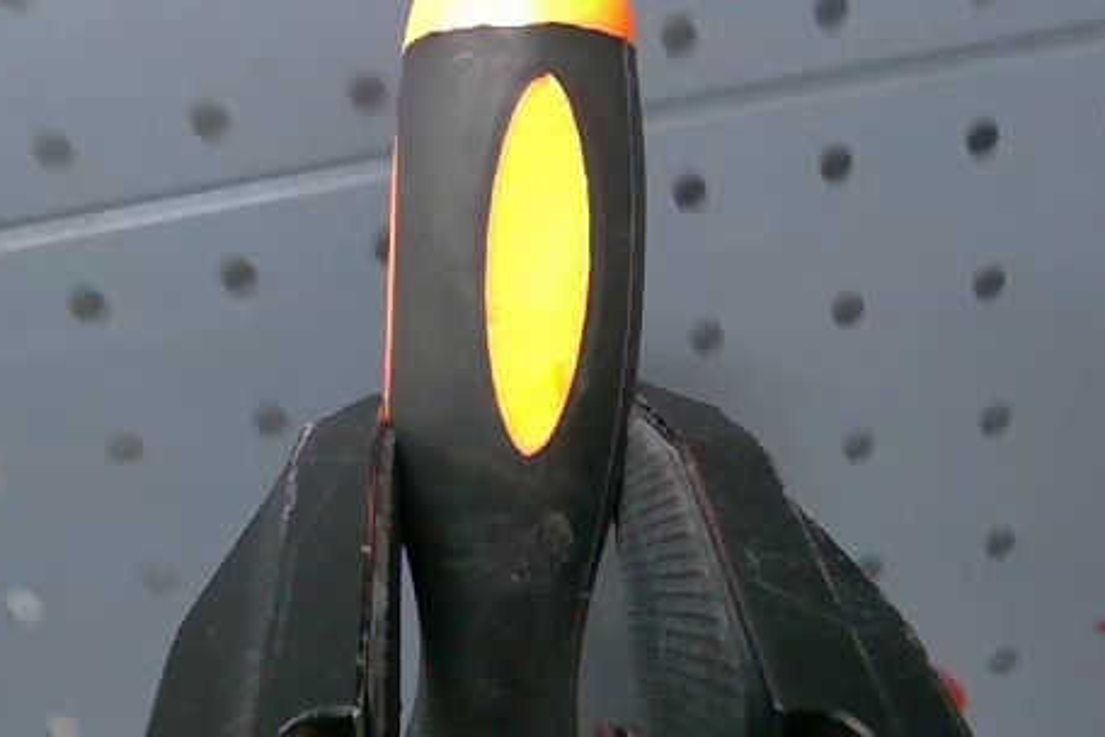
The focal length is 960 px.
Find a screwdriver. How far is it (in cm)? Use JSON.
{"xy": [512, 379], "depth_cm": 8.4}
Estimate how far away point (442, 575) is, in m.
0.088
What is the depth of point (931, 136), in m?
0.169
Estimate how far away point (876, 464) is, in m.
0.183
